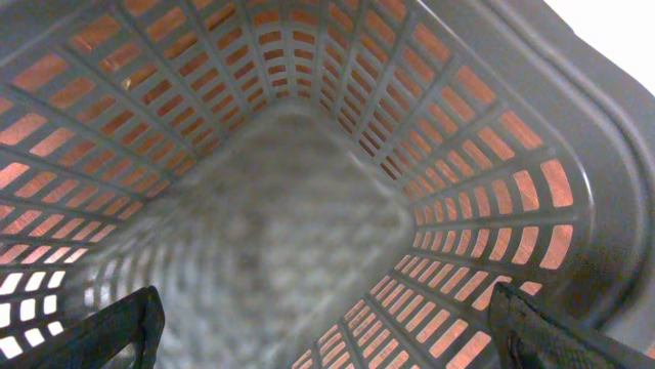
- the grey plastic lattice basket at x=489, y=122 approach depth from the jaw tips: 120 mm
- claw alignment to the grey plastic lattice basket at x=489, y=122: 95 mm right, 20 mm up
